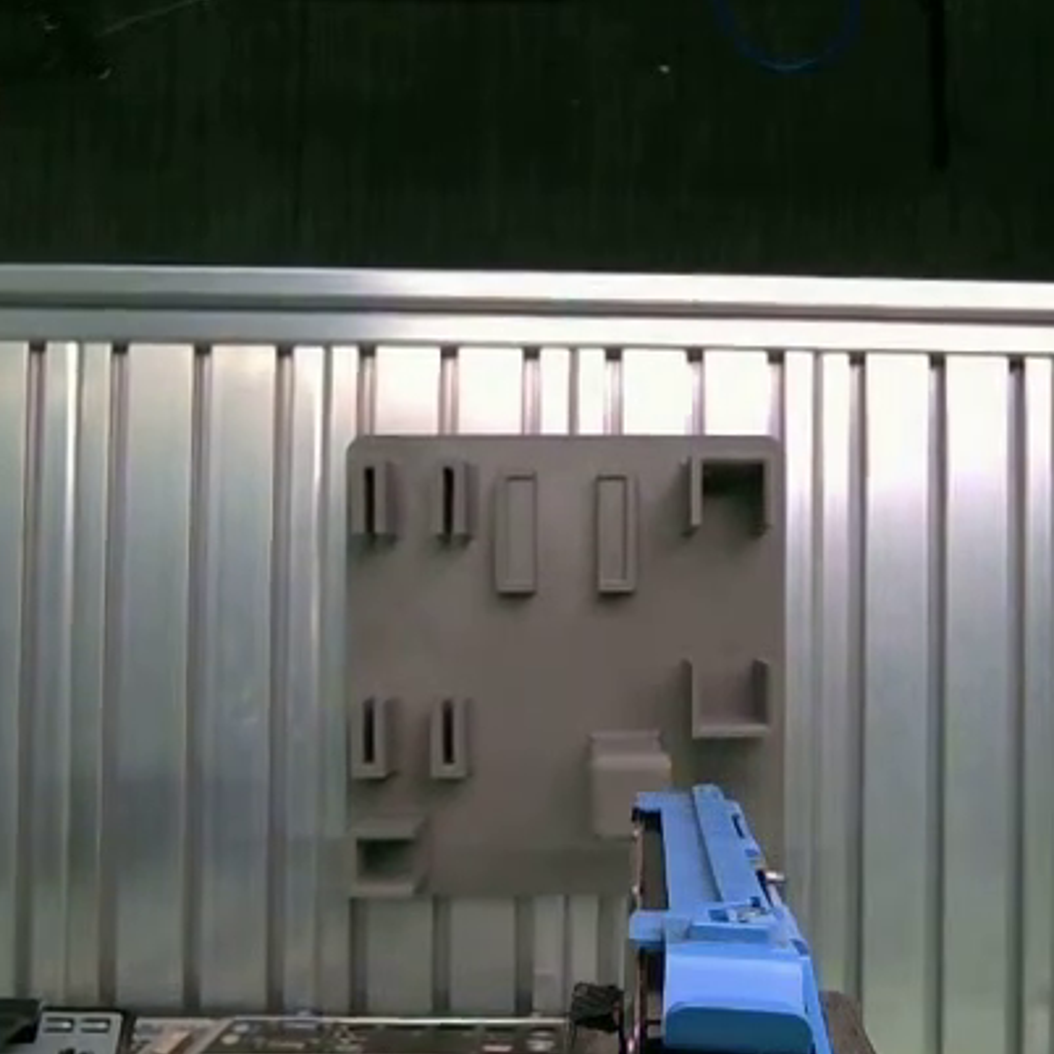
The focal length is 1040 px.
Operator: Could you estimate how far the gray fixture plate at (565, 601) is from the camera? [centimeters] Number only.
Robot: 48.8
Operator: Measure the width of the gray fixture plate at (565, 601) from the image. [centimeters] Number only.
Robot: 20.2
